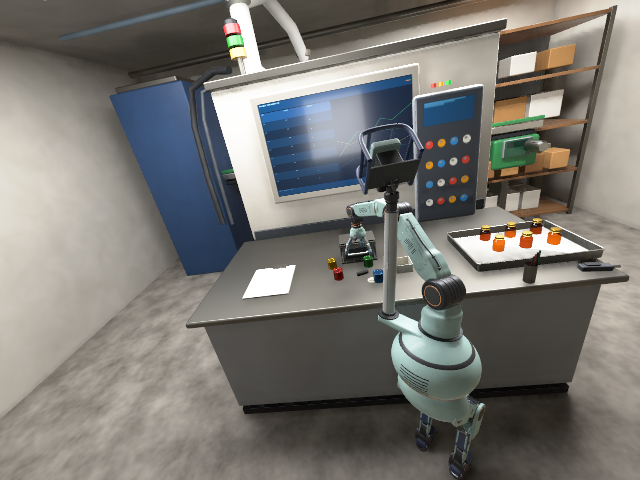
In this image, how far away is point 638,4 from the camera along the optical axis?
111.28 inches

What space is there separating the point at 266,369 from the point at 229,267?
0.81 m

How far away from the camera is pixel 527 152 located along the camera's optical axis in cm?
334.0

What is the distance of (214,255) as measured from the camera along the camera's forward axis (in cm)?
385.9

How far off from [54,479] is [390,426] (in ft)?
7.10

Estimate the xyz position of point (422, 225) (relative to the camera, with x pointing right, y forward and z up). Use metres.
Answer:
(0.842, 2.193, 0.119)

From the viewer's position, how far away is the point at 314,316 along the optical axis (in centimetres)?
151.8

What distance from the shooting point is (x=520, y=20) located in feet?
12.79

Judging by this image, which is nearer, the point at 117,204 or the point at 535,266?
the point at 535,266

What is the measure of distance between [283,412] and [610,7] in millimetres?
5073

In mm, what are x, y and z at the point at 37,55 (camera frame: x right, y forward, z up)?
(-3051, 2881, 1992)

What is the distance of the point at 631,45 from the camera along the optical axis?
294.3 cm

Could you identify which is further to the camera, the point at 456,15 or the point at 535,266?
the point at 456,15

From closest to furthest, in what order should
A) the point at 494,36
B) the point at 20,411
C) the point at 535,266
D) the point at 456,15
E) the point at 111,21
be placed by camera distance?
the point at 535,266
the point at 494,36
the point at 20,411
the point at 111,21
the point at 456,15

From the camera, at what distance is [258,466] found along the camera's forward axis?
1575 millimetres

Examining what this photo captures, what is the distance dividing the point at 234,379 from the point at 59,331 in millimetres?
2308

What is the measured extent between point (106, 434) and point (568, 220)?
5437 millimetres

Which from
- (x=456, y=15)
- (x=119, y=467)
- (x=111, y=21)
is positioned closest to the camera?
(x=119, y=467)

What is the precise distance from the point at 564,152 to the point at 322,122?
3399 mm

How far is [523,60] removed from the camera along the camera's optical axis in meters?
3.34

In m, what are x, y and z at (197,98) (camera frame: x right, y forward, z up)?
(-1.499, 3.266, 1.732)

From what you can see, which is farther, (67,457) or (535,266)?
(67,457)

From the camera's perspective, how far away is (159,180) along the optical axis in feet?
11.27
